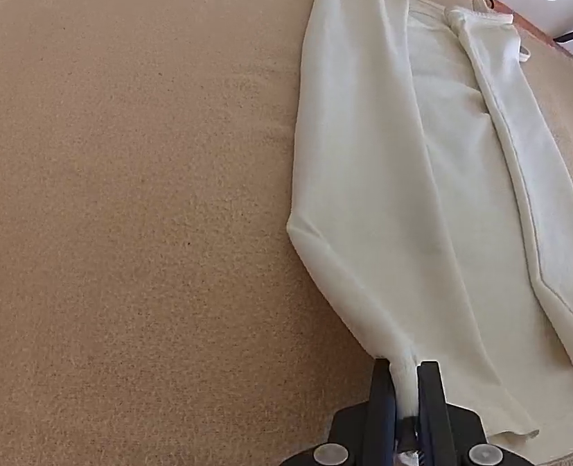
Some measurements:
pixel of the white garment ... (427, 195)
lens-to-spot at (555, 63) distance (m) ... 0.448
the spot at (513, 260) depth from viewpoint (m) ... 0.212
